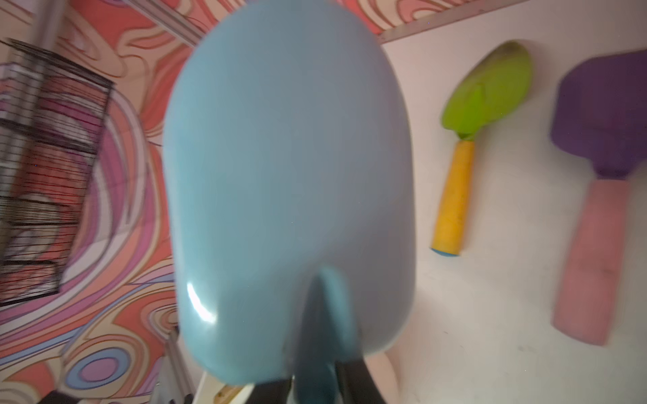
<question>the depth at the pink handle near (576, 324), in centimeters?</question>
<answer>15 cm</answer>
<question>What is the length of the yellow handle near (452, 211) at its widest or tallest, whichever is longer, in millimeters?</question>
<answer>104 mm</answer>
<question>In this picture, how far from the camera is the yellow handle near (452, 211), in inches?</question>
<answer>8 in</answer>
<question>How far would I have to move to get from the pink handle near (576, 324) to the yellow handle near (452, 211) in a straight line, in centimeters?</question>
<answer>10 cm</answer>
